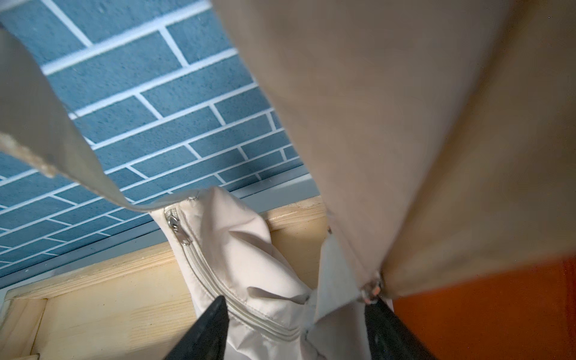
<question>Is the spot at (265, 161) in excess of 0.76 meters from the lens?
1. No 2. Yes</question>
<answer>1</answer>
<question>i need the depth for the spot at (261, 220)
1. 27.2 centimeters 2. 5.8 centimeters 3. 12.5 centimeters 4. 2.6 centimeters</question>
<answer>1</answer>
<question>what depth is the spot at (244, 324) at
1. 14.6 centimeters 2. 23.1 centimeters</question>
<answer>2</answer>
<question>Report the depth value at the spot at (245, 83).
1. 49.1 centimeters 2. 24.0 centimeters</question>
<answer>2</answer>
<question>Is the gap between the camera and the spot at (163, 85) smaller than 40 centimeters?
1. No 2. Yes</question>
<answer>2</answer>
